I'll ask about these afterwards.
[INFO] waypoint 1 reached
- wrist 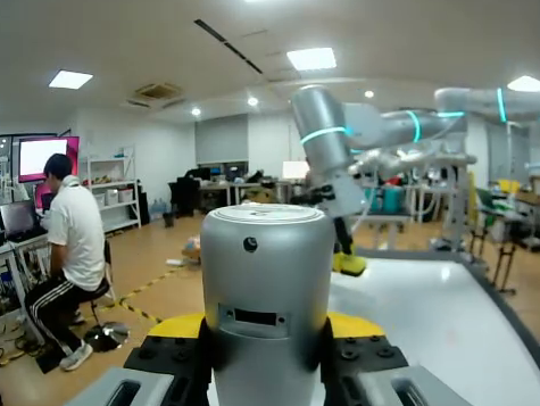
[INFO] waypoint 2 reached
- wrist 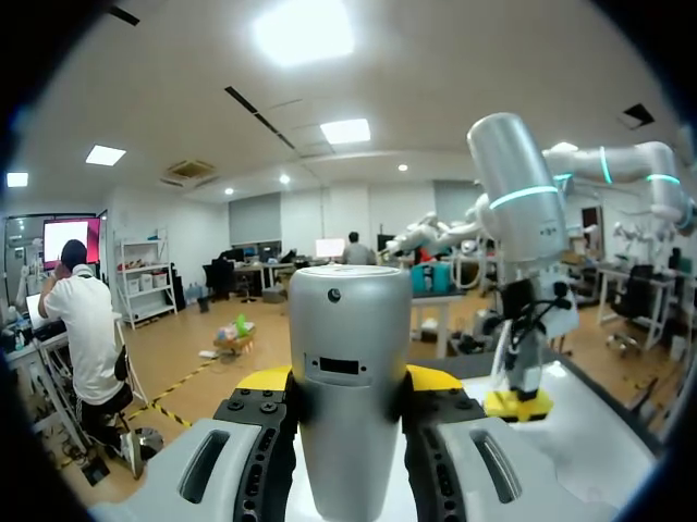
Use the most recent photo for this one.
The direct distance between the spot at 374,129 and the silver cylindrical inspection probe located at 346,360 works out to 331 centimetres.
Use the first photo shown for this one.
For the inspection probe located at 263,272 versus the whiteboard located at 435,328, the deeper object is the whiteboard.
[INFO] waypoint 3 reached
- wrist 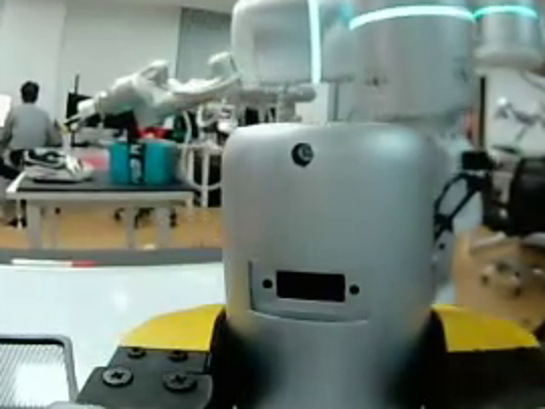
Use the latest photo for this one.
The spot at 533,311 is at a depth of 211 centimetres.
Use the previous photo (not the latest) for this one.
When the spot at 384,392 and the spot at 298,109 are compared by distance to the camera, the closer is the spot at 384,392.
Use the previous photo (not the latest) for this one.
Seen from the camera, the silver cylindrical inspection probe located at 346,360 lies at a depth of 7 centimetres.
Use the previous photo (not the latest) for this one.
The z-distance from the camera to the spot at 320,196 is 481 centimetres.
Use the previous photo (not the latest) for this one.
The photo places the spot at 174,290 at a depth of 364 centimetres.
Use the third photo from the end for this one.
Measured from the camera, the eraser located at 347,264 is 50 centimetres away.
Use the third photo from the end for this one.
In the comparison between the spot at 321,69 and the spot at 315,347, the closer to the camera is the spot at 315,347.
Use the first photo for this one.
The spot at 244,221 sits 7 centimetres from the camera.
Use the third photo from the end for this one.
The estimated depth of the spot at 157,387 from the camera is 5 centimetres.
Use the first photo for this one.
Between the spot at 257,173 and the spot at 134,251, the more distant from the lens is the spot at 257,173.
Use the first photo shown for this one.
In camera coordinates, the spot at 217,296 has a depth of 8 centimetres.
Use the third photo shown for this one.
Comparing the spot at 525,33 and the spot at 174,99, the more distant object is the spot at 174,99.
